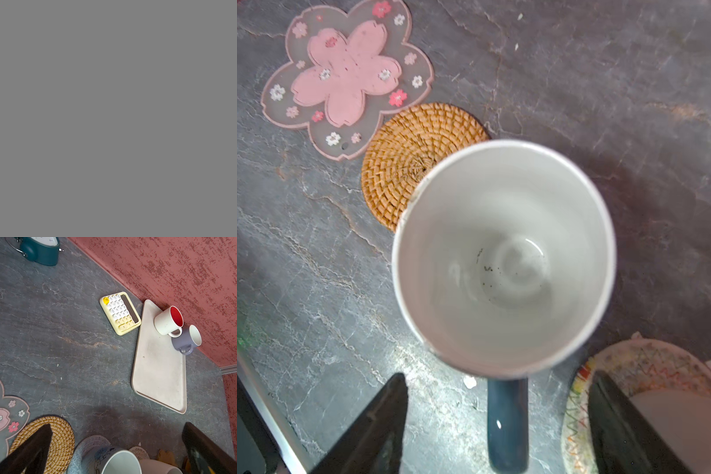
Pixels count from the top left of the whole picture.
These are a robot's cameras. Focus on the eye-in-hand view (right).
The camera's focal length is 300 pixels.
Which of the two, the point at (278,376) or the point at (256,171), is further from the camera?
Answer: The point at (256,171).
how far between the blue cup @ (506,259) and the point at (279,437)
Give it in inches. Roughly is fine.
Answer: 8 in.
Estimate how far from the lens the blue cup @ (506,259) is. Give it in inches. Roughly is fine.
Answer: 8 in.
What depth would a depth sensor at the camera report for the point at (279,437) (inches)? Roughly is fine.
Answer: 9 in.
Which of these two is further from the camera: the point at (269,361), the point at (430,469)?
Answer: The point at (269,361).
